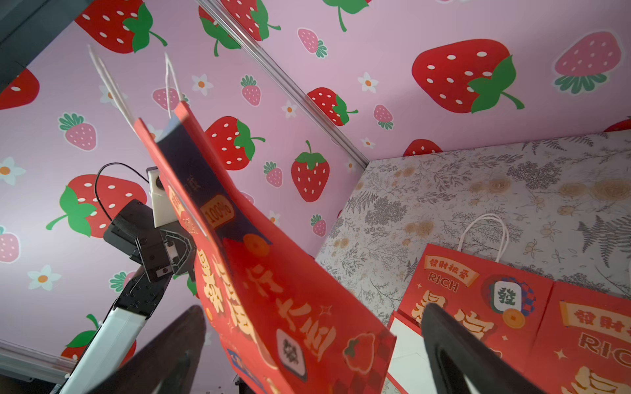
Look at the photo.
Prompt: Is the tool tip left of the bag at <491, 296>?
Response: Yes

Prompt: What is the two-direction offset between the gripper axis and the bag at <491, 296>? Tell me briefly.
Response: Go 30.2cm to the right and 22.3cm down.

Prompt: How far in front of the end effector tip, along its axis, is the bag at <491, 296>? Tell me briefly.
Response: Still 20.0cm.

